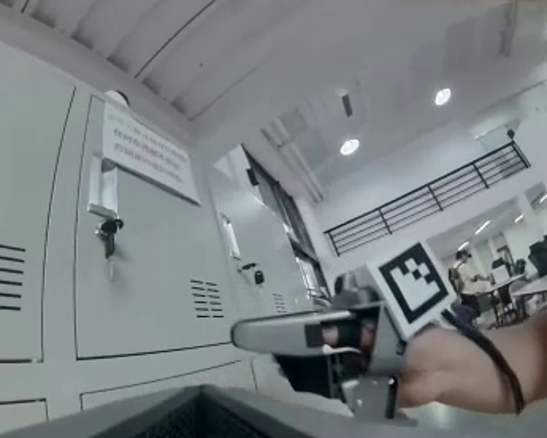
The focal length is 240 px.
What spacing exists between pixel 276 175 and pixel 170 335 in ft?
18.23

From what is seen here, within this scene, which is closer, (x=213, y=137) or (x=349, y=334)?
(x=349, y=334)

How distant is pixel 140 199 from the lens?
12.27 inches

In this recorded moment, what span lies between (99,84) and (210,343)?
4.476 ft

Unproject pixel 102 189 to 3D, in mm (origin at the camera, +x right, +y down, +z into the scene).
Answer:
(-210, -46, 253)

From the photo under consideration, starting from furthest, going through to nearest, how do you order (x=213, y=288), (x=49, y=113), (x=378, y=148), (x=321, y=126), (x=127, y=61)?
(x=378, y=148)
(x=321, y=126)
(x=127, y=61)
(x=213, y=288)
(x=49, y=113)

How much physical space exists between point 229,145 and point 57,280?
5.143ft

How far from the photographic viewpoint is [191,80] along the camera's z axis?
1.40 m

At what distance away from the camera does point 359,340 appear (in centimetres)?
19.0

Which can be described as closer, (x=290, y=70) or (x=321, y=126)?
(x=290, y=70)

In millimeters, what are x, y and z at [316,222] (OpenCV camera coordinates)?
(1138, 95, 6652)

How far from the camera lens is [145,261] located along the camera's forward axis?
262mm

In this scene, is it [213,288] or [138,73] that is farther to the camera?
[138,73]

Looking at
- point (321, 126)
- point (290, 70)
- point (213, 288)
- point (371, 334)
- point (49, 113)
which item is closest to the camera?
point (371, 334)

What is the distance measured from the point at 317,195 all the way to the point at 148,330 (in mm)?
7049

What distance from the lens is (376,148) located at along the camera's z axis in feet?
20.00

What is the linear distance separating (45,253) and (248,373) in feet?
1.12

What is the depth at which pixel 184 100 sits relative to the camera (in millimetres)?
1491

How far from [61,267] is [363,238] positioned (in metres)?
6.74

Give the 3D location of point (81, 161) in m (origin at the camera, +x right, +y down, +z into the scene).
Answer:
(-0.234, -0.087, 0.242)

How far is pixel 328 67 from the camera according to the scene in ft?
4.54

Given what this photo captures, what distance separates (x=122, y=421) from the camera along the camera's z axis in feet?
0.16

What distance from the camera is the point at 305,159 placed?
5.81 m
